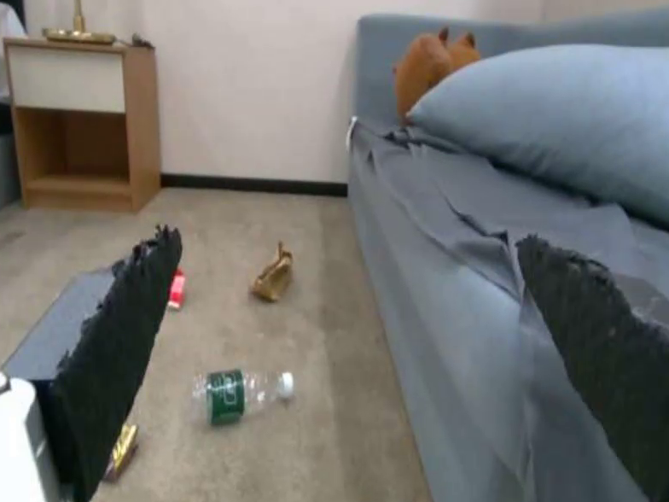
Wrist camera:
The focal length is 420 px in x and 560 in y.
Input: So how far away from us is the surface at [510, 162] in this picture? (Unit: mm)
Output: 857 millimeters
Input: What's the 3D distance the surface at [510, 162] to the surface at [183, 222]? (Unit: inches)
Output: 43.3 inches
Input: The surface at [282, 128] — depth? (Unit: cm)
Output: 181.0 centimeters
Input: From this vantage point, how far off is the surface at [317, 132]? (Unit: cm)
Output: 182.7 centimeters
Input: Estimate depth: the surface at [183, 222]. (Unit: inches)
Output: 58.2 inches
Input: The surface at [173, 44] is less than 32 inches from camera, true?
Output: no
